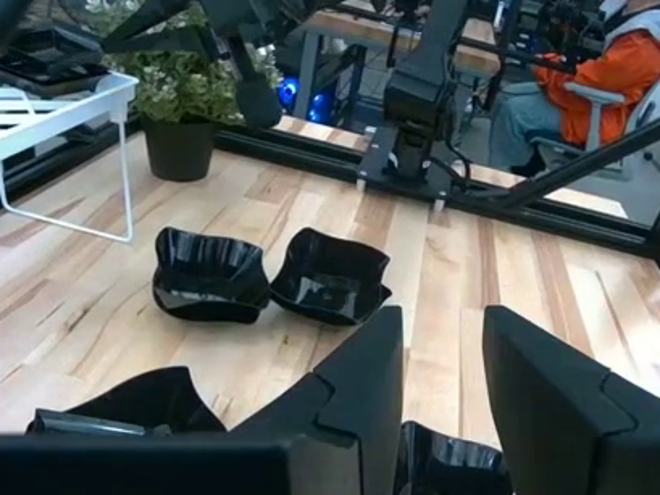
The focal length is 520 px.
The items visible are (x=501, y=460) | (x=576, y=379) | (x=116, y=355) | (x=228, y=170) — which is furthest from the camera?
(x=228, y=170)

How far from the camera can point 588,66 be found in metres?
1.667

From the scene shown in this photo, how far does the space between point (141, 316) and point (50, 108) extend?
16.1cm

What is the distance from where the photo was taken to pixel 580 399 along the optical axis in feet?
0.207

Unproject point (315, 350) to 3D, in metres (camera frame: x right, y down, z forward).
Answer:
(-0.010, 0.082, 0.421)

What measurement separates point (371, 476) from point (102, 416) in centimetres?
29.0

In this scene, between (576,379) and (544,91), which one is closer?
(576,379)

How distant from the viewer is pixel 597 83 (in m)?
1.677

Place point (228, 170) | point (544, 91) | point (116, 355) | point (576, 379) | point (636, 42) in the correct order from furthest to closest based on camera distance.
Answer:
point (544, 91) → point (636, 42) → point (228, 170) → point (116, 355) → point (576, 379)

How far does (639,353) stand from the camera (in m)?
0.470

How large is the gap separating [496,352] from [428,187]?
1.904ft

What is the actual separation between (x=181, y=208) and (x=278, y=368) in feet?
0.797

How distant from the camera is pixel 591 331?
0.488 metres

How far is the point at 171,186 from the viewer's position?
1.982 feet

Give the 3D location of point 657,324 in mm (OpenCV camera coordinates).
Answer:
(346, 82, 512)

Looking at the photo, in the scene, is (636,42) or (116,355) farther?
(636,42)

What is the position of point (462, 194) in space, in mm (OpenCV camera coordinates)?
(172, -69, 663)

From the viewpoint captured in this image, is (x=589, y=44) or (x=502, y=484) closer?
(x=502, y=484)

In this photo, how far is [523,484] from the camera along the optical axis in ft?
0.264

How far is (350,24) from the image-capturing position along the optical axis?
1663 millimetres

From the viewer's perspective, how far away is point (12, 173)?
1.785 feet

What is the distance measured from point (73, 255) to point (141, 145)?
0.767ft

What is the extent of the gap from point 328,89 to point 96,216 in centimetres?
187.2
